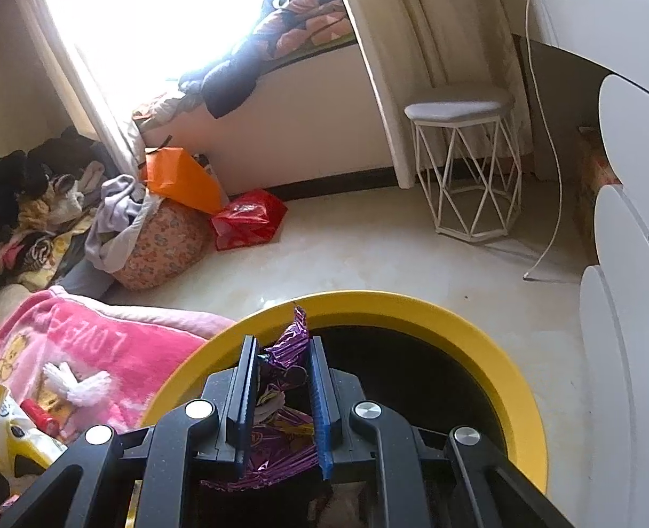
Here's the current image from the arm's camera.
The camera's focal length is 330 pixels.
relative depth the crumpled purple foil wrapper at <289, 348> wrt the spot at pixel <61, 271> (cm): -118.6
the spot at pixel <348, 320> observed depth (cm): 24.7
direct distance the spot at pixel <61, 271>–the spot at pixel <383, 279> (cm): 157.5
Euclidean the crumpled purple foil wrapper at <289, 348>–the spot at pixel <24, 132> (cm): 285.3
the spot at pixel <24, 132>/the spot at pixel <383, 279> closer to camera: spot at pixel <383, 279>
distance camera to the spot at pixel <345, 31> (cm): 99.0
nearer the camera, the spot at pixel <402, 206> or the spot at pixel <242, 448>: spot at pixel <242, 448>
